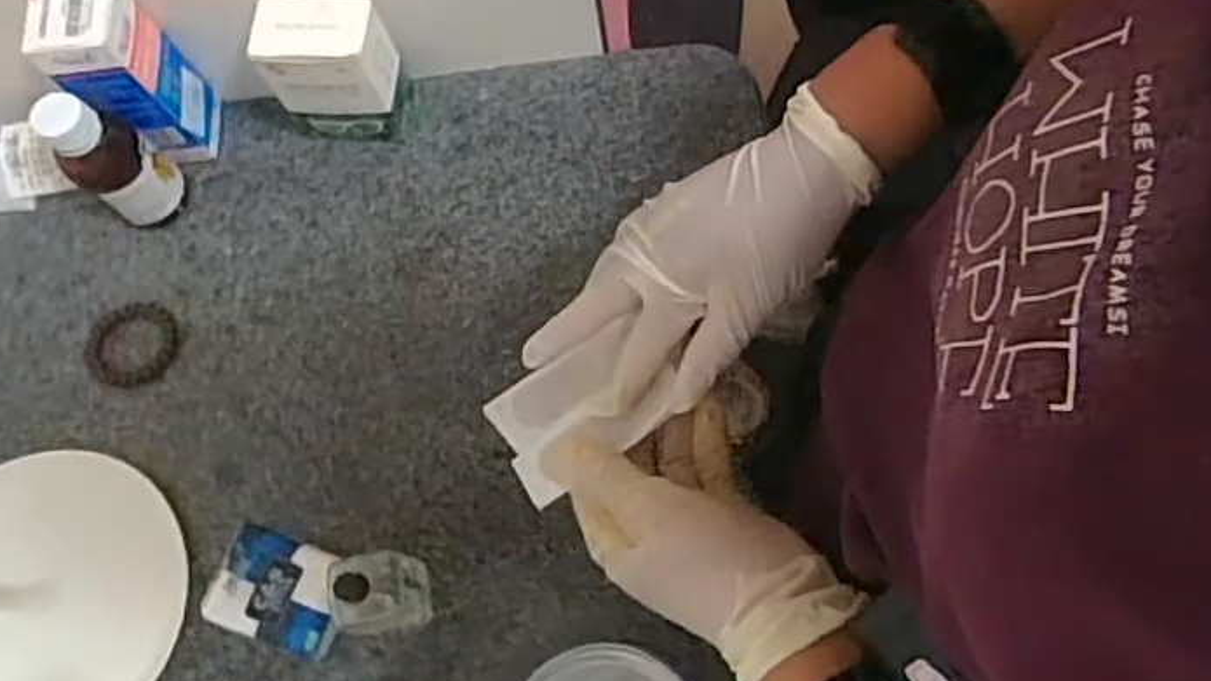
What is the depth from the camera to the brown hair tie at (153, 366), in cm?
62.9
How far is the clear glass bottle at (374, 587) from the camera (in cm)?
52.6
